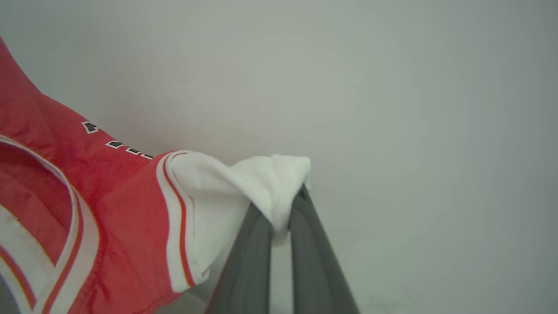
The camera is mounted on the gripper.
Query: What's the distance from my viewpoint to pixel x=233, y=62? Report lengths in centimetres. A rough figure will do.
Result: 29
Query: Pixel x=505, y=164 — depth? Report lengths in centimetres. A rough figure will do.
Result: 29
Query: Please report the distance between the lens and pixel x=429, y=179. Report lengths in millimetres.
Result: 319
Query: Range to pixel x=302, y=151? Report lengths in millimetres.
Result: 332
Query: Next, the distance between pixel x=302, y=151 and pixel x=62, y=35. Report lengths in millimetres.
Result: 415
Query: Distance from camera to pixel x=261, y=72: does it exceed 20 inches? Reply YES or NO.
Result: NO.
